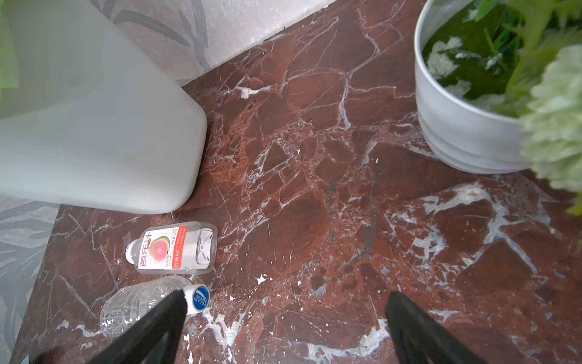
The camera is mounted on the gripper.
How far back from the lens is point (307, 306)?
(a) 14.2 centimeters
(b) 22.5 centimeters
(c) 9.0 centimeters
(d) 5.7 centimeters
(b) 22.5 centimeters
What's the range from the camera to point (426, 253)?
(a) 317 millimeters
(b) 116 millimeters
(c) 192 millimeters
(c) 192 millimeters
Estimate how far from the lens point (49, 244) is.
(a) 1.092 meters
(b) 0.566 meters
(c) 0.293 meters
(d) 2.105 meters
(b) 0.566 meters
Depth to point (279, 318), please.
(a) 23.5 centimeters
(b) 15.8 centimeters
(a) 23.5 centimeters
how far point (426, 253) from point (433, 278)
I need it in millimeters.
20 millimeters
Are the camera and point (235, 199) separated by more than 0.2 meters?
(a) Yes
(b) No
(a) Yes
